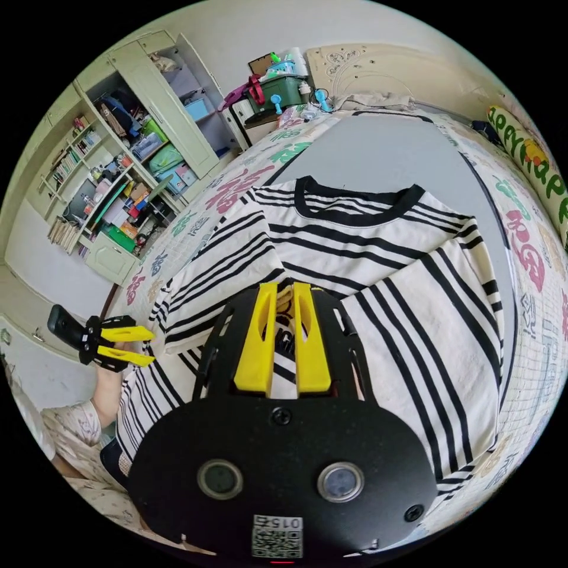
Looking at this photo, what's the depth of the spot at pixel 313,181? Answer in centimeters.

34.7 centimeters

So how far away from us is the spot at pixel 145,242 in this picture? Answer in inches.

95.9 inches

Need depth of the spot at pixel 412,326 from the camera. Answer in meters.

0.161 meters

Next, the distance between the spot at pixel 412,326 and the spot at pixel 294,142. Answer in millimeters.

843 millimeters

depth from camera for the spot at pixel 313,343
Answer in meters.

0.076 meters

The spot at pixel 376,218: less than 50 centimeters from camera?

Yes

